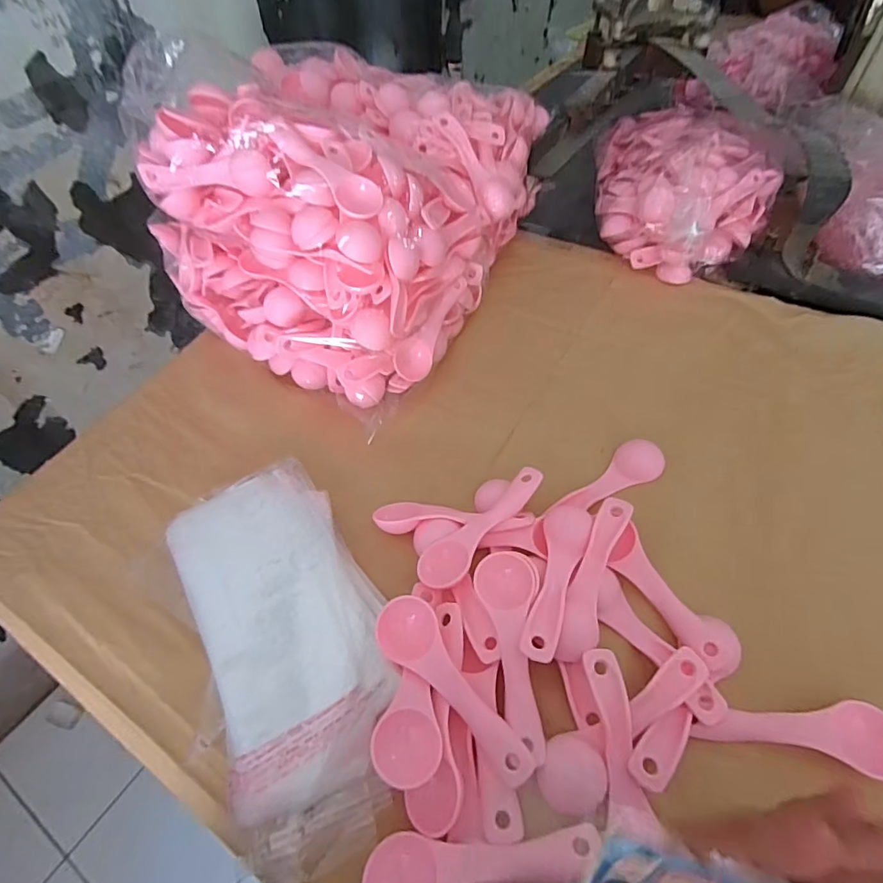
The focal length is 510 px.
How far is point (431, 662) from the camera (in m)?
0.279
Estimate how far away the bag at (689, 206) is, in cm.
58.8
